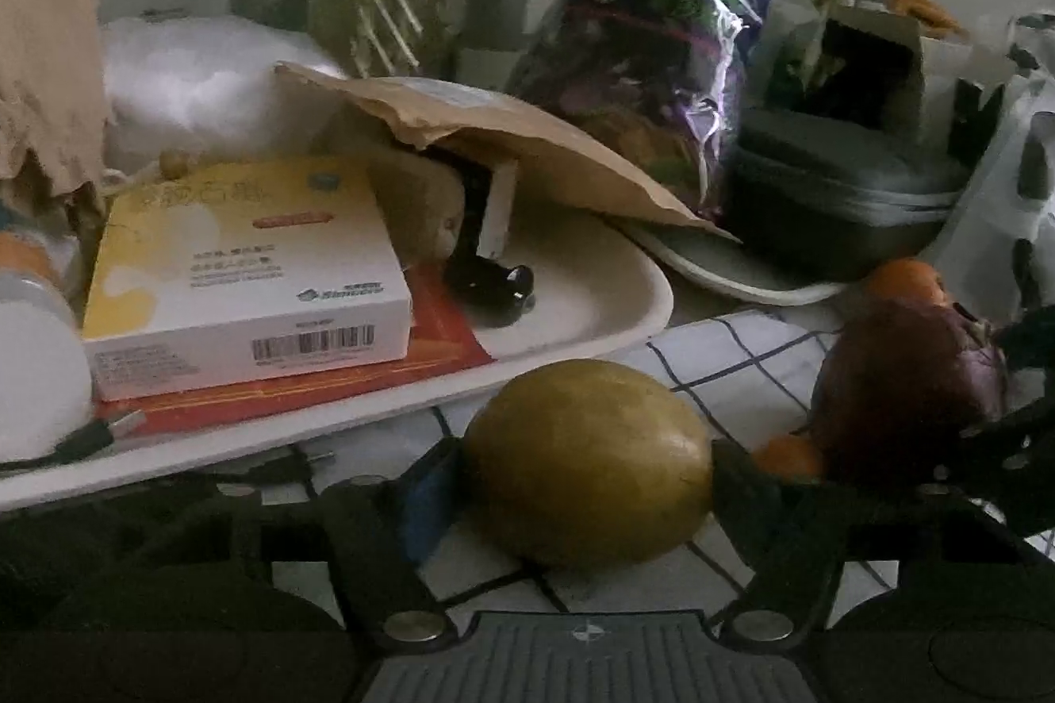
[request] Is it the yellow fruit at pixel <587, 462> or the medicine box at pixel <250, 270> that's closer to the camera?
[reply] The closer one is the yellow fruit.
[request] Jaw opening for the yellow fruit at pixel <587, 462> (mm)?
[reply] Best guess: 56 mm.
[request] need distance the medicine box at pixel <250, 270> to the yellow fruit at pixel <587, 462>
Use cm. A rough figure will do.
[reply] The distance is about 12 cm.
